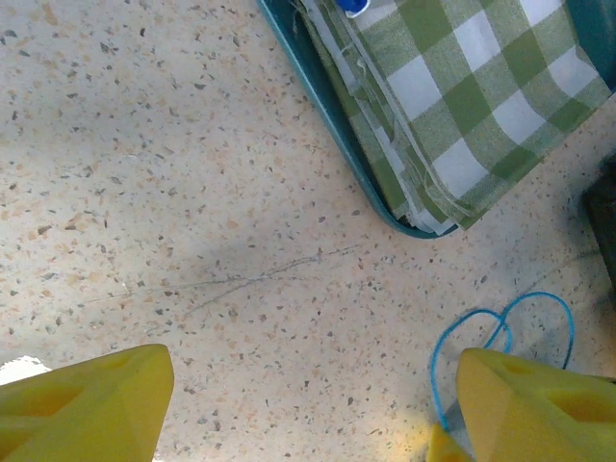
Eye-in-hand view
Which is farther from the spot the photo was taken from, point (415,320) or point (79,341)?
Point (415,320).
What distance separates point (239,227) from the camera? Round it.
17 cm.
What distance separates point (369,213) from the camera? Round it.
19 cm.
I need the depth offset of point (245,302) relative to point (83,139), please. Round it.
3 cm.
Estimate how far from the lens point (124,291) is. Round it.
15 cm.
